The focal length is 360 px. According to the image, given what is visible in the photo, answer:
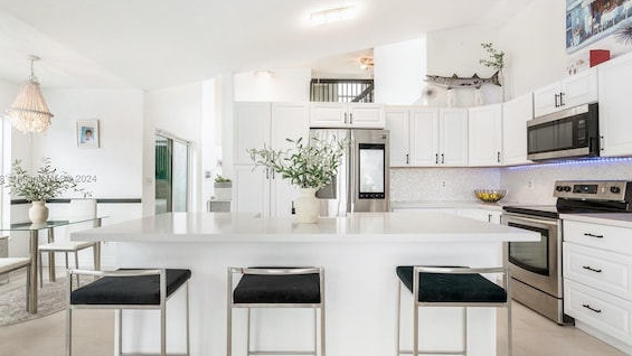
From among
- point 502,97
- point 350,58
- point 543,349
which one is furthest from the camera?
point 350,58

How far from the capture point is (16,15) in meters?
2.74

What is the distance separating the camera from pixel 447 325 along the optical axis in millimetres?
2042

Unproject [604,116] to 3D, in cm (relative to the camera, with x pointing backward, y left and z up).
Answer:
(-288, -228, 48)

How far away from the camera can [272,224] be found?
2.11 meters

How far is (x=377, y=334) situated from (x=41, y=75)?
15.9 ft

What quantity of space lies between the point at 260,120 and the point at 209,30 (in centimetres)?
130

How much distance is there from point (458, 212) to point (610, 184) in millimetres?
1471

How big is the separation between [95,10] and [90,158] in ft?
9.25

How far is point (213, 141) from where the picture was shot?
799 centimetres

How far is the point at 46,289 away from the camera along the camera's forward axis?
3841mm

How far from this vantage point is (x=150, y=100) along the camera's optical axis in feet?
16.9

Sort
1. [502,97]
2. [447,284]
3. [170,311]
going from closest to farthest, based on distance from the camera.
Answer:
[447,284], [170,311], [502,97]

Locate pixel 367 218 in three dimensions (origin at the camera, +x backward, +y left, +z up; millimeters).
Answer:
(-2411, -341, -273)

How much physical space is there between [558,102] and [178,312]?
11.8 feet

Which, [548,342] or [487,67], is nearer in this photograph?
[548,342]

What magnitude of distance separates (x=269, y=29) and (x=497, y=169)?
343 cm

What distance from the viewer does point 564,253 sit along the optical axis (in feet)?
9.66

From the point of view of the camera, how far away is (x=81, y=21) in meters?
2.91

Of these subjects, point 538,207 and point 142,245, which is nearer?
point 142,245

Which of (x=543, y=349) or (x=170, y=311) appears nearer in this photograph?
(x=170, y=311)

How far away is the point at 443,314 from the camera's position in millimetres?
2045

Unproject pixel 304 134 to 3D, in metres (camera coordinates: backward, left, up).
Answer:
(-4.48, 0.14, 0.53)
